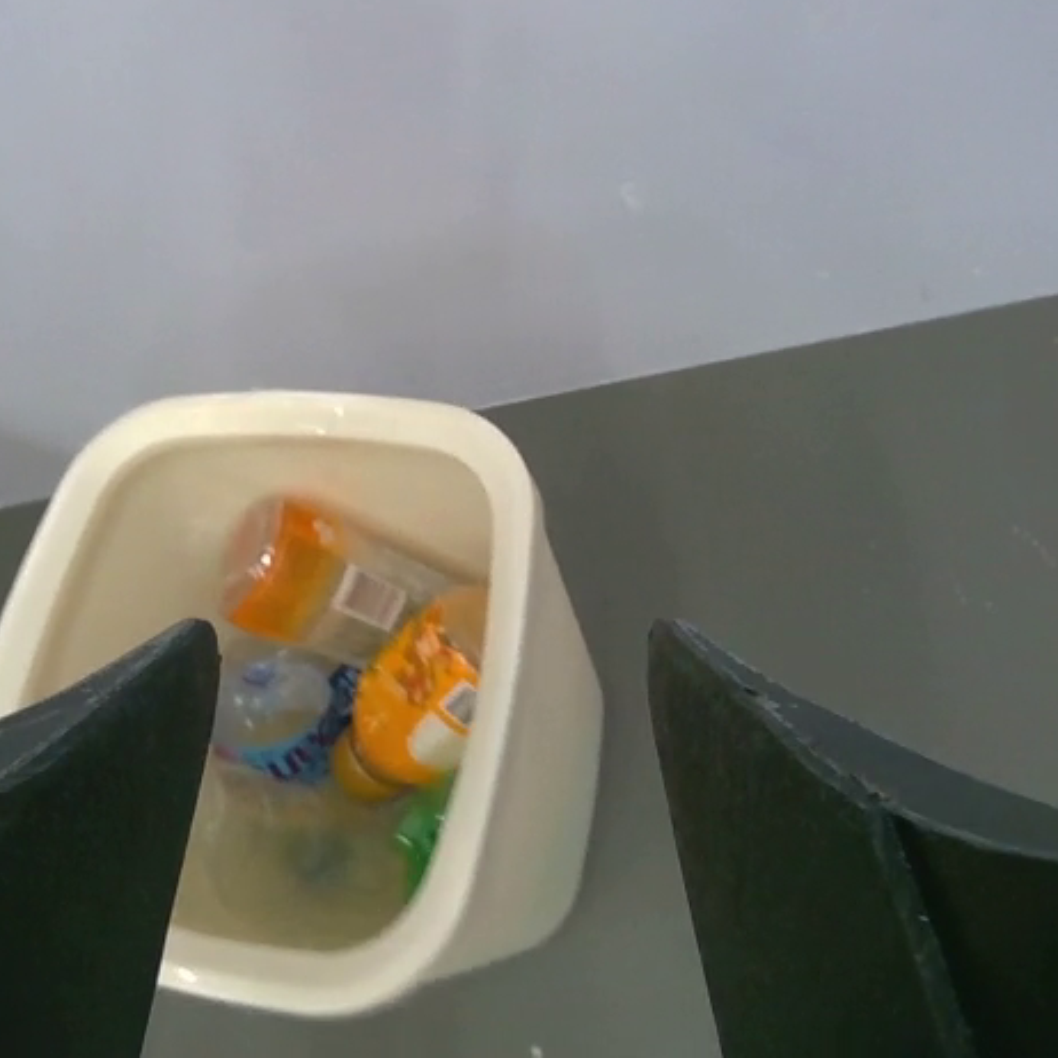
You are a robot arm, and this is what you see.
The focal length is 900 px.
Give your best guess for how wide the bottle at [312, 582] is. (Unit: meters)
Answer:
I'd put it at 0.089m.
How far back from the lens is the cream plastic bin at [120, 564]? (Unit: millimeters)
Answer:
387mm from the camera.
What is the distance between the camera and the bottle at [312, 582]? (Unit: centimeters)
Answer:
41.5cm from the camera.
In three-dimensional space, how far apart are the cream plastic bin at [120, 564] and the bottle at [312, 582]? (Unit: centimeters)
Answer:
Looks like 8.5cm.
